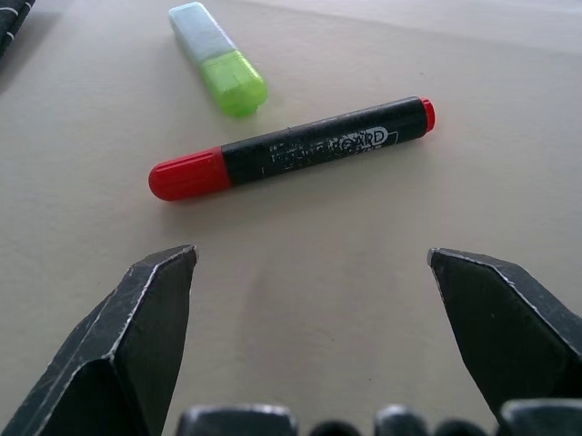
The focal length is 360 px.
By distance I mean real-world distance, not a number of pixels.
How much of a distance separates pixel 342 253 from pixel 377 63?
12.6cm

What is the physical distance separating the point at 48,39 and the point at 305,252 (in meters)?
0.218

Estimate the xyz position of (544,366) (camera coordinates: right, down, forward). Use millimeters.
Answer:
(44, 26, 61)

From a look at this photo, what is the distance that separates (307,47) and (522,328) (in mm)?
192

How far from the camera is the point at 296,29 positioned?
0.223 meters

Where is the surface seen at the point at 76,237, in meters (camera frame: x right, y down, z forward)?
(-0.083, 0.008, 0.141)

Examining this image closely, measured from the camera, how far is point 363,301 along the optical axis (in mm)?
121

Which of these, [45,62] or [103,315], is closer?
[103,315]

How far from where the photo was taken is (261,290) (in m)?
0.126

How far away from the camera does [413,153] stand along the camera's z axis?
165mm

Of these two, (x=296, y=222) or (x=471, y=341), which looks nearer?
(x=471, y=341)

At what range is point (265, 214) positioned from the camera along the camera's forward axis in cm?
14.8

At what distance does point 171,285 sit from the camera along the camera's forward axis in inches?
3.12

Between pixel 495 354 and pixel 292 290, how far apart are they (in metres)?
0.067

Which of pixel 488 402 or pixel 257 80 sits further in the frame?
pixel 257 80

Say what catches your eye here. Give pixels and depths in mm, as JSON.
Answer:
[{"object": "marker", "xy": [288, 148], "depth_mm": 152}, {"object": "highlighter", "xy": [218, 57], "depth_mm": 183}]

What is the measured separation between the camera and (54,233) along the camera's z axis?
0.142 meters

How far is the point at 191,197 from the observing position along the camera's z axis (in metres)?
0.150
